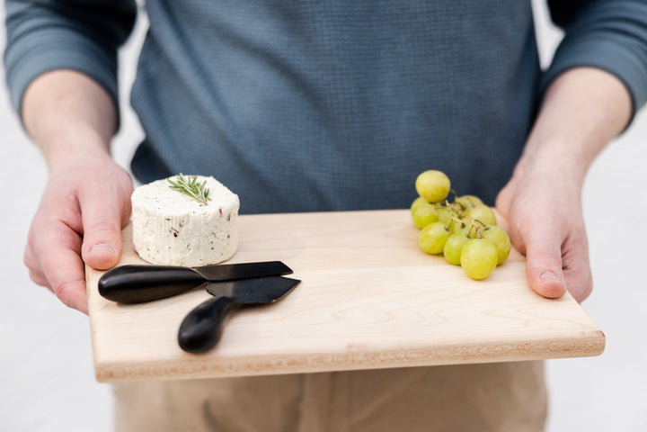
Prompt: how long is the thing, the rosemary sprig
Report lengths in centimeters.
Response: 3.4

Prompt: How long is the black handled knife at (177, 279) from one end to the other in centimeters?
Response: 13.0

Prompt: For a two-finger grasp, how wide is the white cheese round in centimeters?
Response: 7.6

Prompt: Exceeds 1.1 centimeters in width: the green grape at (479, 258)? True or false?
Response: true

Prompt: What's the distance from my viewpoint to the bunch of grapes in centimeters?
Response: 74.7

